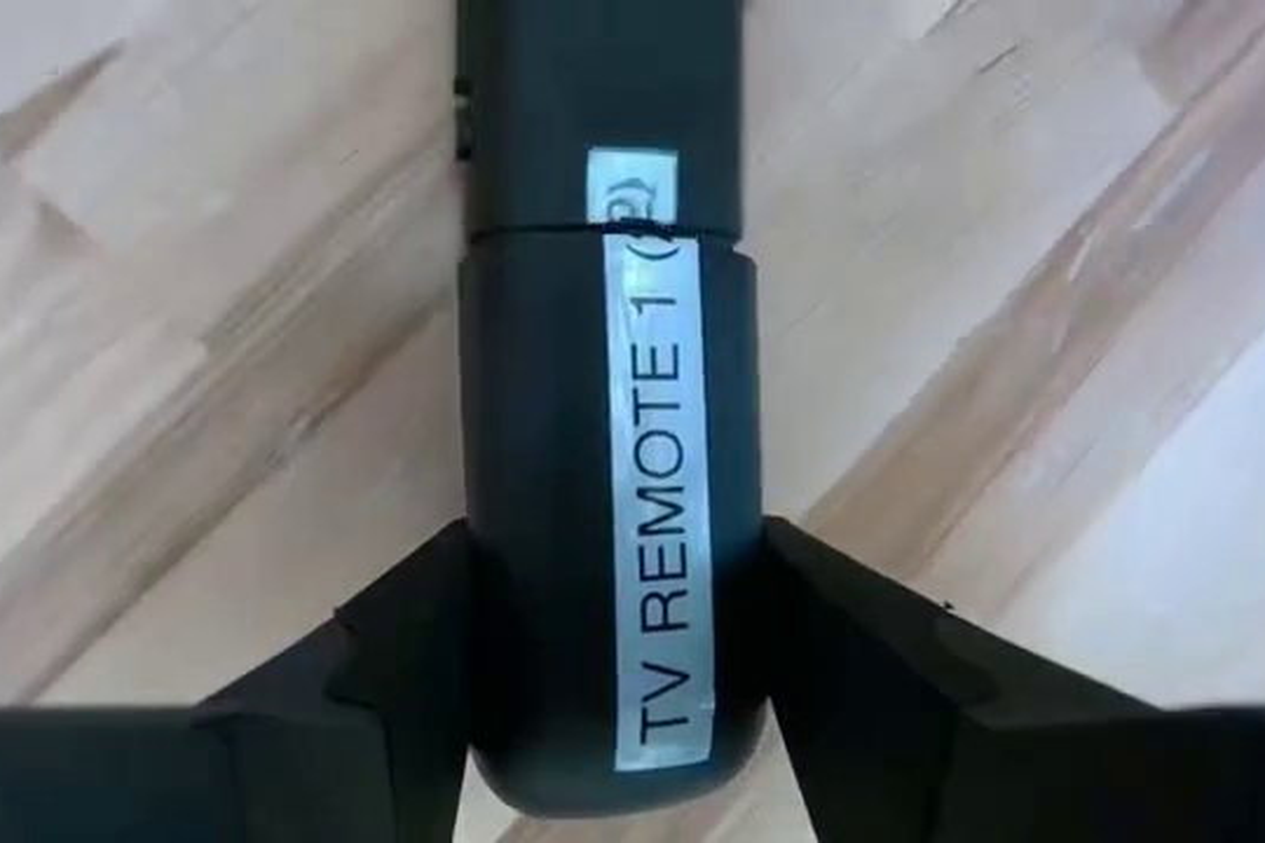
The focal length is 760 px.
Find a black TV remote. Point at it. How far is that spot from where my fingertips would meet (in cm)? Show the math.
Where the fingertips would meet: at (622, 559), depth ≈ 11.0 cm
Black TV remote: at (603, 279), depth ≈ 9.1 cm
Ahead = object depth − fingertip depth = 9.1 − 11.0 = -1.9 cm
Right of the fingertips ≈ -0.4 cm
Down from the fingertips ≈ -3.7 cm
Distance = √(ahead² + right² + down²) = √((-1.9)² + (-0.4)² + (-3.7)²) = 4.2 cm
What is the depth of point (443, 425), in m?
0.123
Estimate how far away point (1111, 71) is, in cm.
14.2
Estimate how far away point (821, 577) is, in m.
0.084
